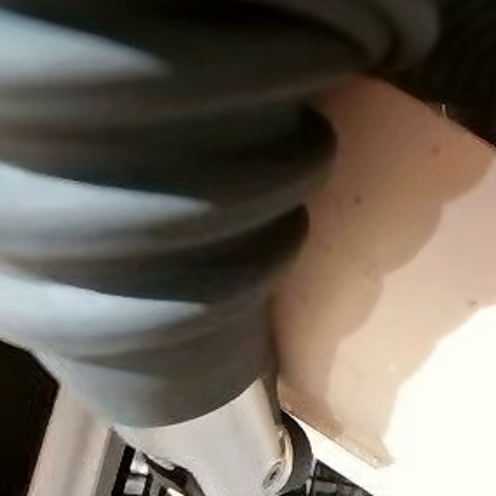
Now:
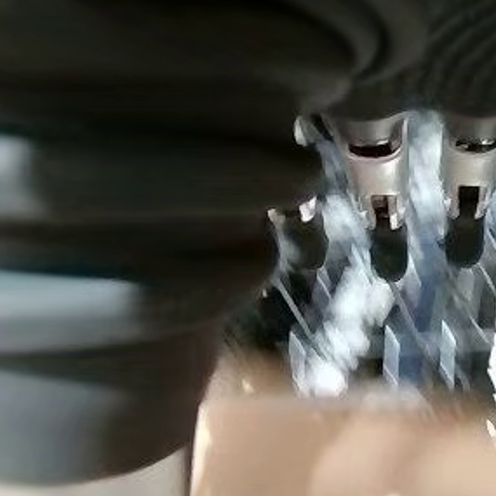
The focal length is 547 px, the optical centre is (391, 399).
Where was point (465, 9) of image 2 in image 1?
on the gripper
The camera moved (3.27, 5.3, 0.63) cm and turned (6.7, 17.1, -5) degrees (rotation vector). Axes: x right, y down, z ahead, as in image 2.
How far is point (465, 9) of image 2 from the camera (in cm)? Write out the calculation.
In image 1: it moves with the camera, so can't triangulate
Estimated depth ≈ 6.5 cm
